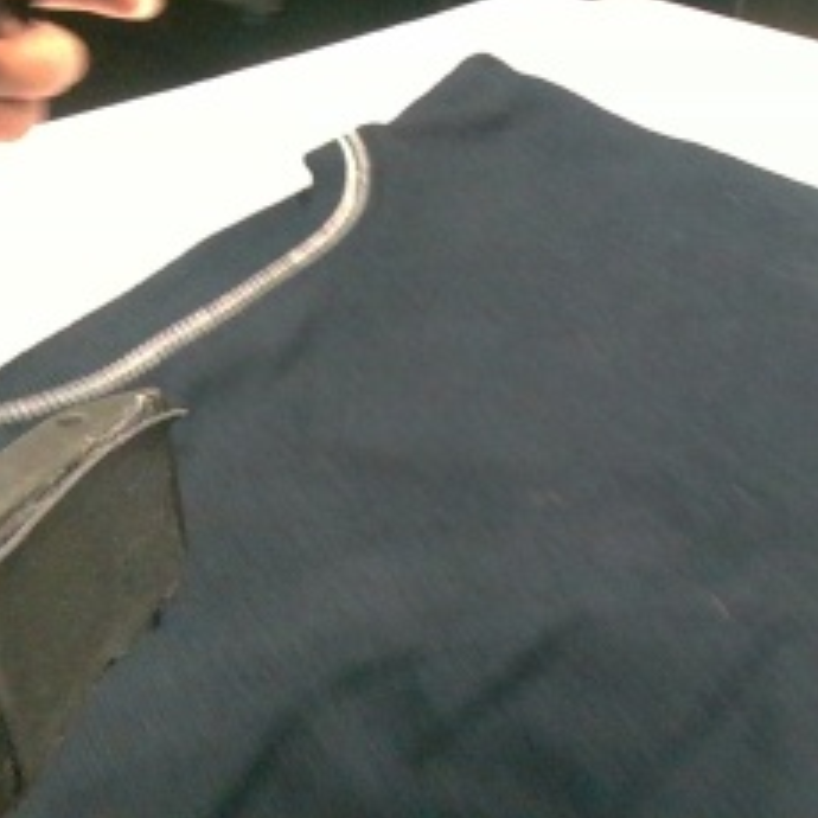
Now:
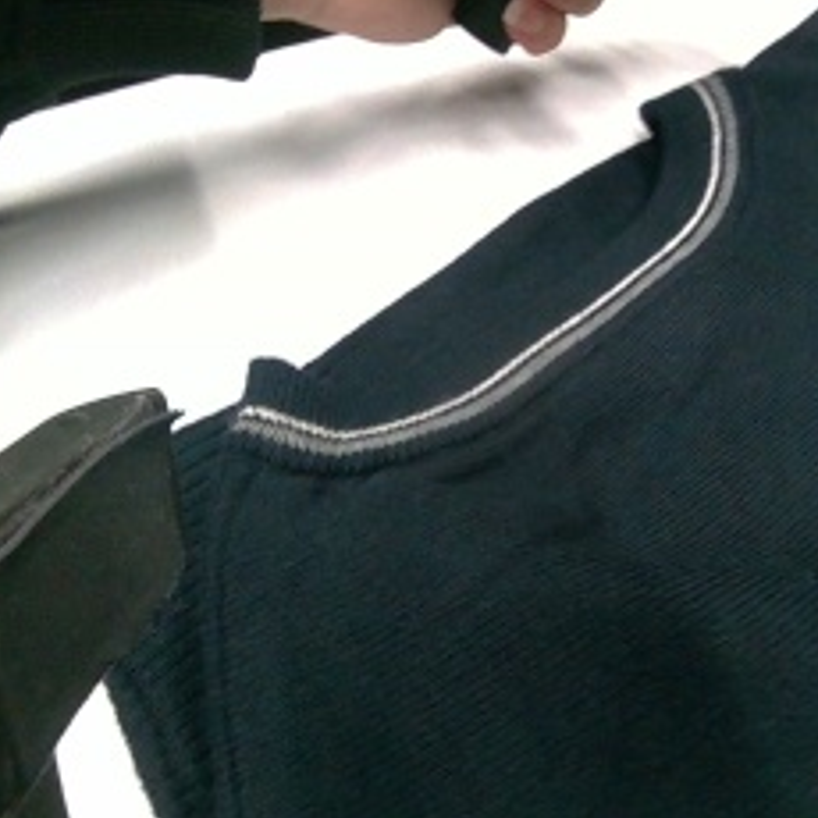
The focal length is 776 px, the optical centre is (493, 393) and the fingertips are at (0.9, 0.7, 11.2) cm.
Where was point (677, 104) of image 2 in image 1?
[327, 153]
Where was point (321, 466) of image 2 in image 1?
out of view
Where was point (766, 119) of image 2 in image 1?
[394, 158]
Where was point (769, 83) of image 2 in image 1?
[401, 132]
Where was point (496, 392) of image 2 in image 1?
[122, 369]
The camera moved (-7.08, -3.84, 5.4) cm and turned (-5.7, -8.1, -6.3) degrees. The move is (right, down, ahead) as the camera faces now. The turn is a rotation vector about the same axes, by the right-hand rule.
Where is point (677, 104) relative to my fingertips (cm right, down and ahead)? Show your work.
In image 1: (327, 153)
Lens distortion: small
Without the rotation = (327, 153) rotated by (5.7, 8.1, 6.3) degrees = (467, 59)
Parallax in x = 467 - 677 = -210 px
Pixels from centre = 467 - 493 = -26 px
Depth = (focal length * move right - pixels from centre * move ahead) / parallax = (776 * (-7.08) - (-26) * 5.4) / (-210) = (-5494.08 - (-140.4)) / (-210) = -5353.68 / (-210) = 25.5 cm
Right of the camera = (x - centre x) * depth / focal length = (677 - 493) * 25.5 / 776 = 6.0 cm
Down from the camera = (y - centre y) * depth / focal length = (104 - 393) * 25.5 / 776 = -9.5 cm
Offset = (right, down, depth) - fingertips = (6.0, -9.5, 25.5) - (0.9, 0.7, 11.2) = (5.1, -10.2, 14.3) cm
Is that point where the fingertips would close? no
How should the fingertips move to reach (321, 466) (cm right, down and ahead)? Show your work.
In image 1: out of view, so can't triangulate
Depth by eye ≈ 15.7 cm
Right of the camera = (x - centre x) * depth / focal length = (321 - 493) * 15.7 / 776 = -3.5 cm
Down from the camera = (y - centre y) * depth / focal length = (466 - 393) * 15.7 / 776 = 1.5 cm
Offset = (right, down, depth) - fingertips = (-3.5, 1.5, 15.7) - (0.9, 0.7, 11.2) = (-4.4, 0.8, 4.5) cm
Is that point where the fingertips would close? no
